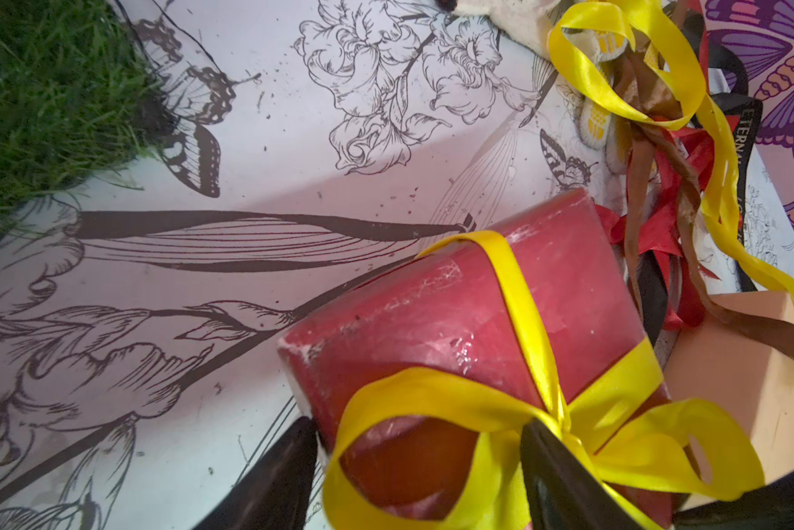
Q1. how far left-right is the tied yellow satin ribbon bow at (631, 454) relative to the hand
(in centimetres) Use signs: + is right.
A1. 7.7

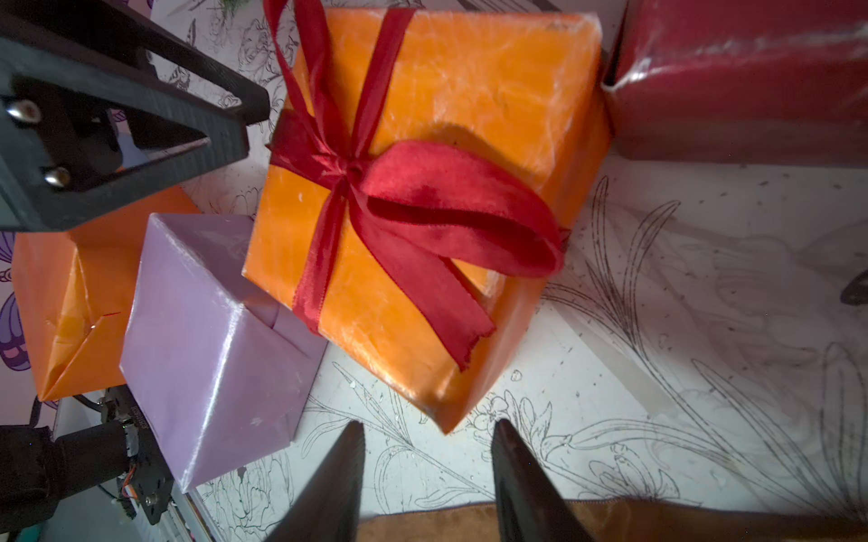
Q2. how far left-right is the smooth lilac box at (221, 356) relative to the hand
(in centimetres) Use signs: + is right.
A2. -11.8

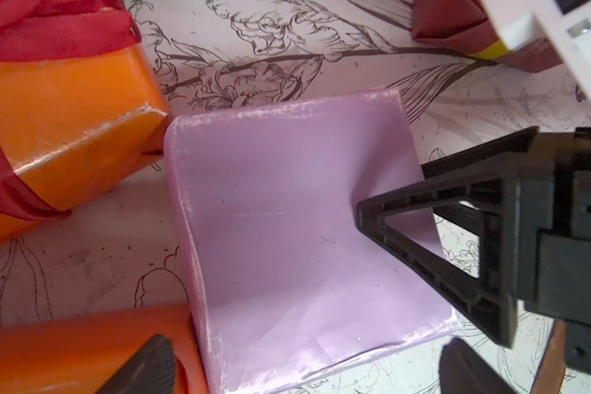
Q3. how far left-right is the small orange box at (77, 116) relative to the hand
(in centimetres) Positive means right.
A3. -10.6

